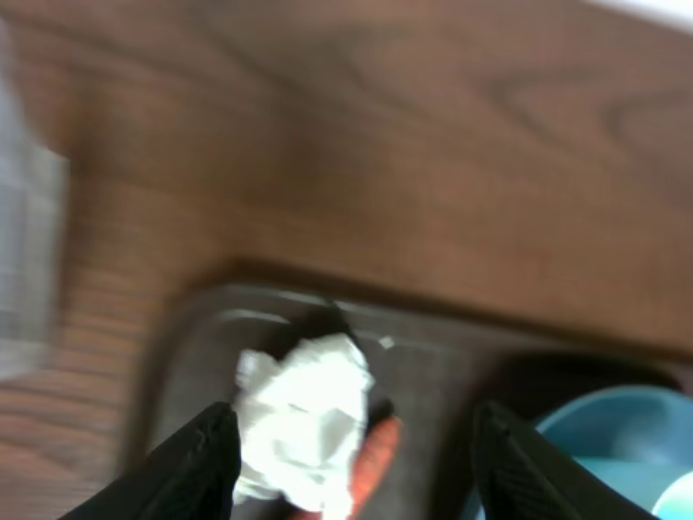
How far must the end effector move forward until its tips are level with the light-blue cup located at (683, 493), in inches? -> 2.2 inches.
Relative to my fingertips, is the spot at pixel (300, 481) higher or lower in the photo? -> Lower.
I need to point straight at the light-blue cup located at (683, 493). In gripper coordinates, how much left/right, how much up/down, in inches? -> 5.2 inches to the right, 3.6 inches down.
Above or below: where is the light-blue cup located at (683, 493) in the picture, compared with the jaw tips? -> Below.
